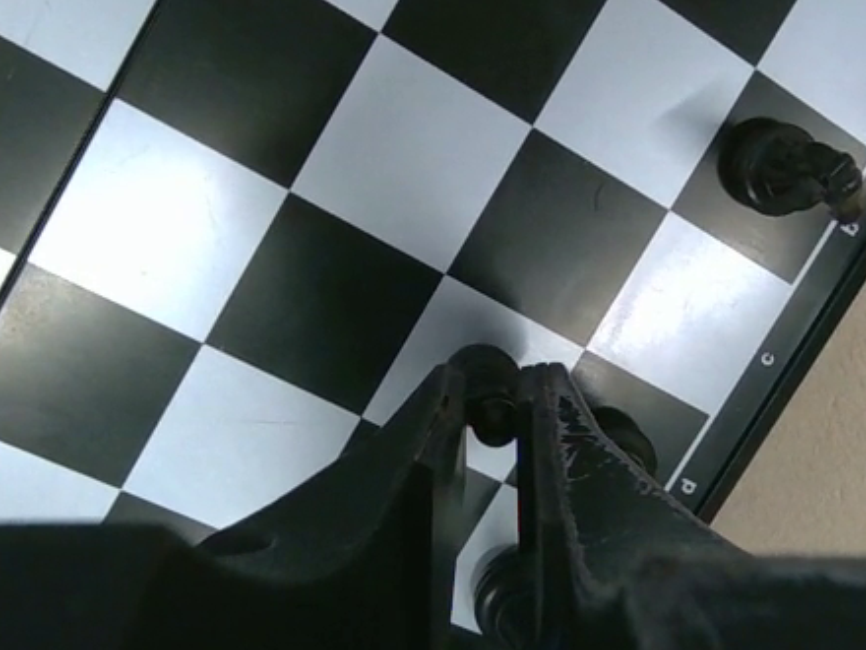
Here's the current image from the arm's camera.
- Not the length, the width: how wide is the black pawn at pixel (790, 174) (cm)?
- 1.7 cm.
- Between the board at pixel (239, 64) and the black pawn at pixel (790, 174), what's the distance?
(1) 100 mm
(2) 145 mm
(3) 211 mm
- 1
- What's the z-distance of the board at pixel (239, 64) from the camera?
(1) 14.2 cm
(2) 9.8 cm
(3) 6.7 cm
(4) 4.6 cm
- 1
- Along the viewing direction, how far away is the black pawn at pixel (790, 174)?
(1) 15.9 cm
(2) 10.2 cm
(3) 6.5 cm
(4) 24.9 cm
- 1
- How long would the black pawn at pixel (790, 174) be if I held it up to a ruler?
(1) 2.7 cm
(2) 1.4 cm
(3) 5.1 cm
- 1
